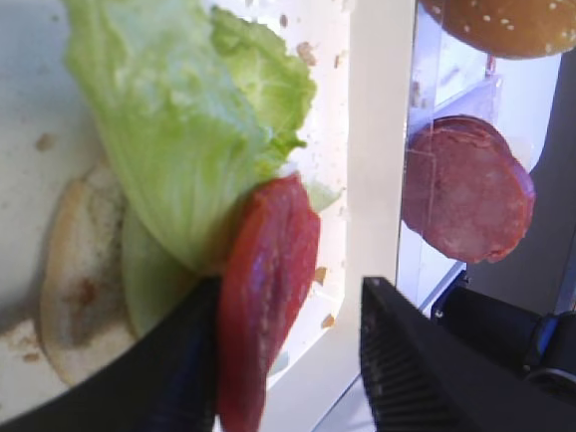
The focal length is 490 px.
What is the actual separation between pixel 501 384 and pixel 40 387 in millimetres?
111

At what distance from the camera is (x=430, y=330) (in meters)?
0.090

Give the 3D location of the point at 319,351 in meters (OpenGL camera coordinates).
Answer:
(0.016, -0.068, -0.246)

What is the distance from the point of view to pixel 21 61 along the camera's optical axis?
0.335 feet

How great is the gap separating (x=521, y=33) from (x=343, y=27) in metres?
0.071

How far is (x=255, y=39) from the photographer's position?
12.2cm

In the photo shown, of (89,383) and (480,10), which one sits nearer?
(89,383)

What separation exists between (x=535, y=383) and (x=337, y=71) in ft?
1.246

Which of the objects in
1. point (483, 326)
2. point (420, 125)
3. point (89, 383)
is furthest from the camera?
point (483, 326)

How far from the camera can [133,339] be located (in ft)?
0.423

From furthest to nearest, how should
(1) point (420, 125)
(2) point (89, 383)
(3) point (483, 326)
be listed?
1. (3) point (483, 326)
2. (1) point (420, 125)
3. (2) point (89, 383)

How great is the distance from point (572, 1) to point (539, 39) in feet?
0.057

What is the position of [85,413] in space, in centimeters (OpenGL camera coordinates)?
(-2.6, -2.5, -6.4)

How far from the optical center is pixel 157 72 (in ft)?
0.265

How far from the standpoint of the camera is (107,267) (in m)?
0.118

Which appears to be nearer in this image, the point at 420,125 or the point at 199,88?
the point at 199,88

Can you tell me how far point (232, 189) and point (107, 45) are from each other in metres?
0.040

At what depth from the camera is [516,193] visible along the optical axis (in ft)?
0.690

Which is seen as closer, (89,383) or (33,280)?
(89,383)

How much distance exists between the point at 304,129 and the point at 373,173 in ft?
0.158

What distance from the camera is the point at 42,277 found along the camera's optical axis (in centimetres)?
11.9

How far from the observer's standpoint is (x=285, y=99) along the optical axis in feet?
0.422

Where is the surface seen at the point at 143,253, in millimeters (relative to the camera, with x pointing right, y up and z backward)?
(-33, -9, -114)
